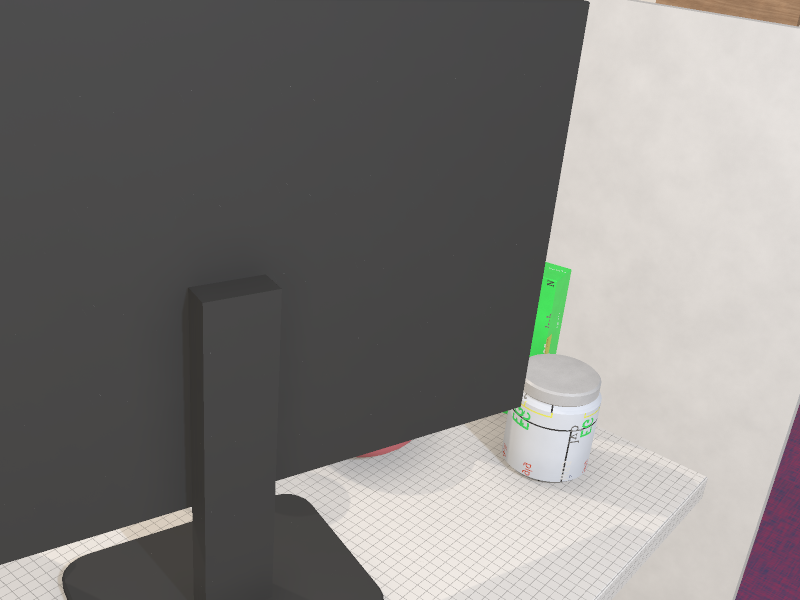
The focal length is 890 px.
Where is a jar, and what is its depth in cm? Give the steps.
Pixel: (553, 419)
Edges: (538, 480), (565, 356)
Apparent size = √((565 − 538)² + (480 − 356)²) = 127 px
Real size ≈ 12.6 cm
Depth = focal length × real size / apparent size = 890 × 12.6 / 127 = 88.3 cm
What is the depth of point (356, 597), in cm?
71.0
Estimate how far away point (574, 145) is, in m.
1.227
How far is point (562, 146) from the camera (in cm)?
71.2
